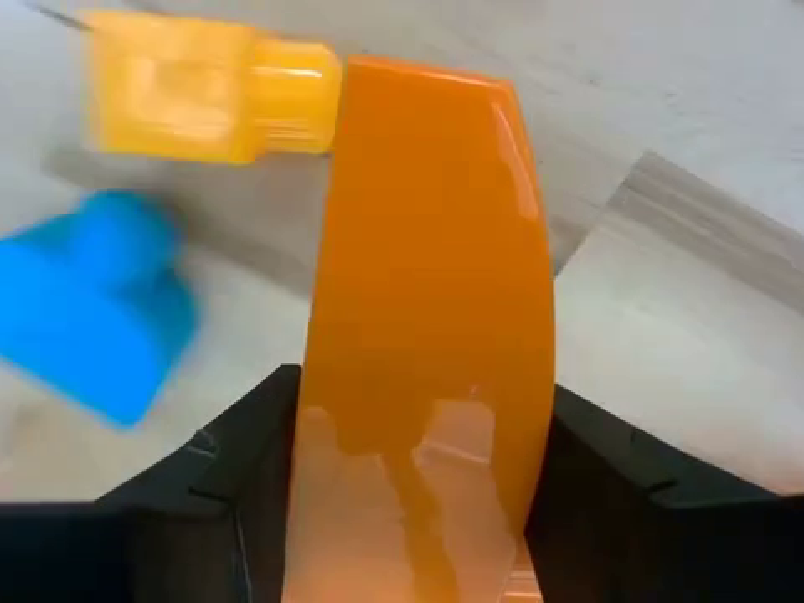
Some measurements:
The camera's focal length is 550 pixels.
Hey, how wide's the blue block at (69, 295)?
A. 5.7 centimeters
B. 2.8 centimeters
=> A
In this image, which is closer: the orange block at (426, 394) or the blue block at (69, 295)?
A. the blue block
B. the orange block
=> B
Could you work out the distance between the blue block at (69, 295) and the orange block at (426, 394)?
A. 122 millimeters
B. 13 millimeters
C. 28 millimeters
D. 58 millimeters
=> A
